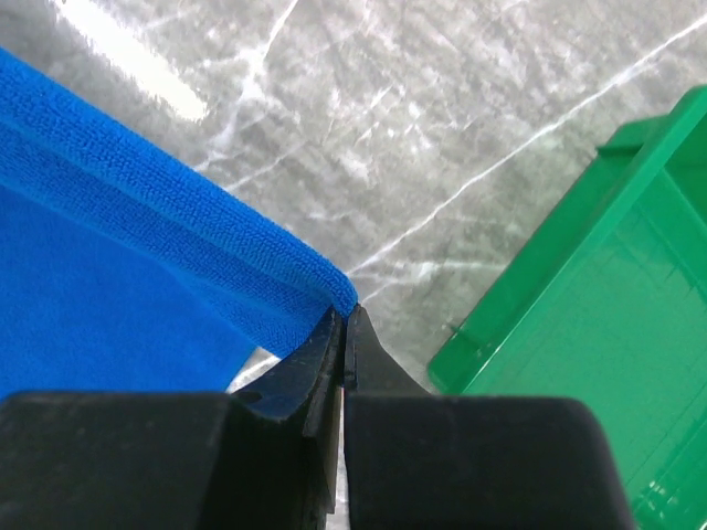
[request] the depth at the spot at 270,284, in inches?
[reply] ~6.0 in.
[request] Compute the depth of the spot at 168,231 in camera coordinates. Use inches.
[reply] ~5.8 in.
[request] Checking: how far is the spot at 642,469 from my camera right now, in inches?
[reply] ~14.4 in.
